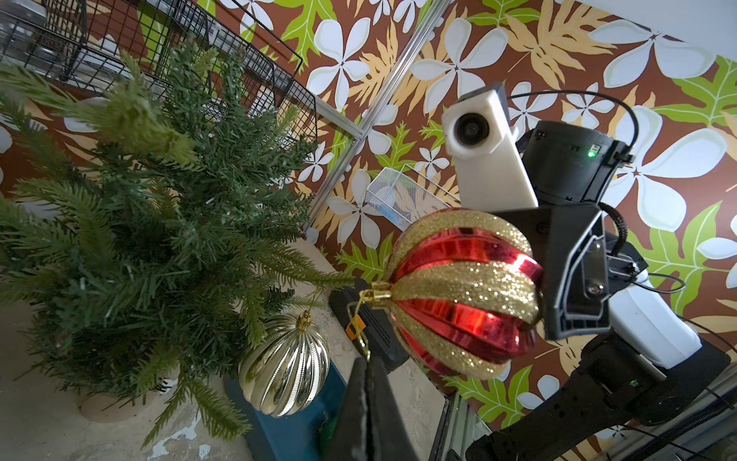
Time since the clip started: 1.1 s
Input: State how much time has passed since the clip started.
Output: 1.1 seconds
Input: Give me the range from the camera to the red-and-gold bauble located at [463, 295]. [cm]
Output: 9.8
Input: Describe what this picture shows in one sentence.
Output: Robot grippers handle a shiny red and gold ornament beside a green artificial Christmas tree, with a floral-patterned backdrop behind them.
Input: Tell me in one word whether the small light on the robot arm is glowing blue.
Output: Green
Input: Depth estimate for the gold-and-white bauble located at [285, 367], please. [cm]
Output: 20.0
Input: closer to camera: the surface at [404, 123] or the surface at [190, 105]?
Output: surface at [190, 105]
Input: How distant is the surface at [664, 256] from the gold-and-white bauble located at [285, 367] in cm?
Output: 80.1
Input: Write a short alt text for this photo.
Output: A robot arm holds a striped Christmas bauble near a small artificial tree.
